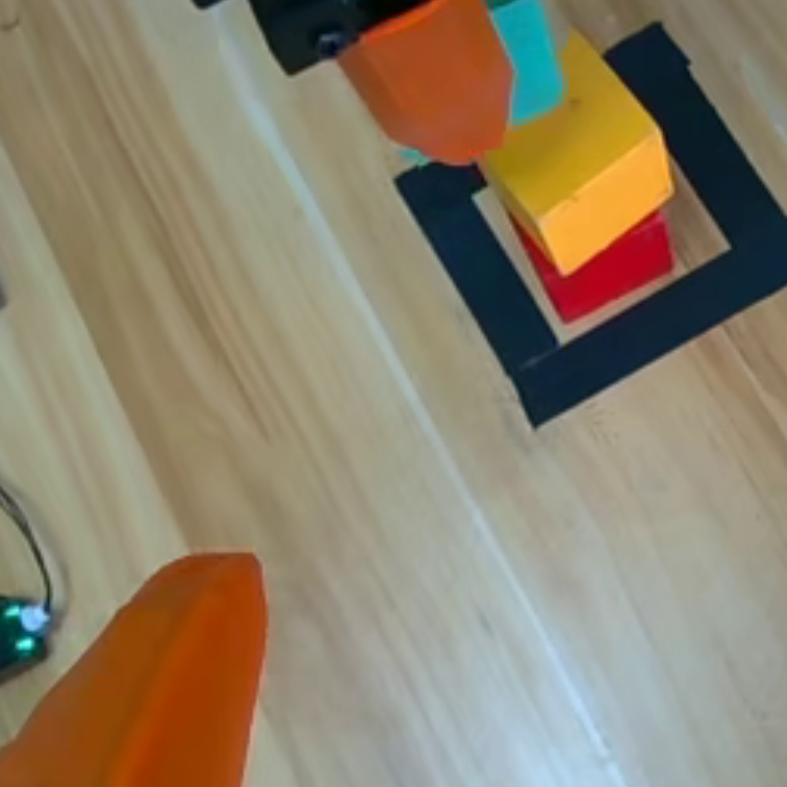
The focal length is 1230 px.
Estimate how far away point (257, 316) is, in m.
0.412
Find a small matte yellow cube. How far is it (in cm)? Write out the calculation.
Position in the image: (579, 173)
Edges: (506, 209), (637, 103)
Span in pixels = √((637 - 506)² + (209 - 103)²) = 169 px
Actual span ≈ 4.3 cm
Depth = focal length · actual span / span in pixels = 1230 · 4.3 / 169 = 31.3 cm
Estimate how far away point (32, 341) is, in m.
0.425
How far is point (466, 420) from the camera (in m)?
0.393
